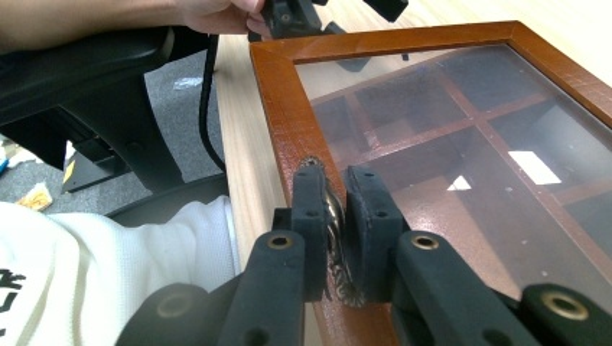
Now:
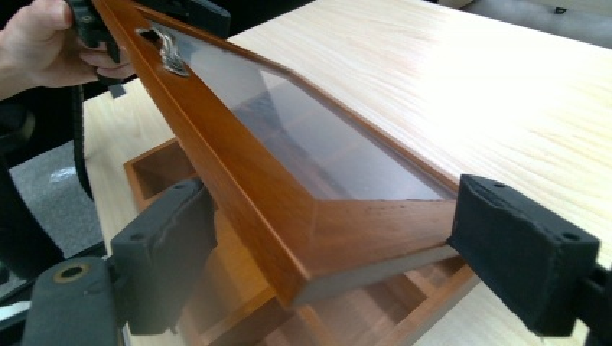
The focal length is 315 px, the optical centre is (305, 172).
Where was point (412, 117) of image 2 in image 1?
out of view
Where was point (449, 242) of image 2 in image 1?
on the gripper
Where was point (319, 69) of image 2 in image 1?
[530, 17]
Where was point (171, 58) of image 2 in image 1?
moved
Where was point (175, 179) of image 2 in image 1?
hidden
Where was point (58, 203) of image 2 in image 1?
[178, 111]
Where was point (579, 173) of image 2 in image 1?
out of view
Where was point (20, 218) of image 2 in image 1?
[151, 136]
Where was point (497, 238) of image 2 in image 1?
on the gripper
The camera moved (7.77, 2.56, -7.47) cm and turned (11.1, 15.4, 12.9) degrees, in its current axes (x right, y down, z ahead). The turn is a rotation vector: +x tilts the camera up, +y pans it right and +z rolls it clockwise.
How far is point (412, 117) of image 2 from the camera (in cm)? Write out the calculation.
Match in image 1: out of view, so can't triangulate
Estimated depth ≈ 35.9 cm
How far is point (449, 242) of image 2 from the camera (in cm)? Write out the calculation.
Match in image 1: it moves with the camera, so can't triangulate
Estimated depth ≈ 9.7 cm
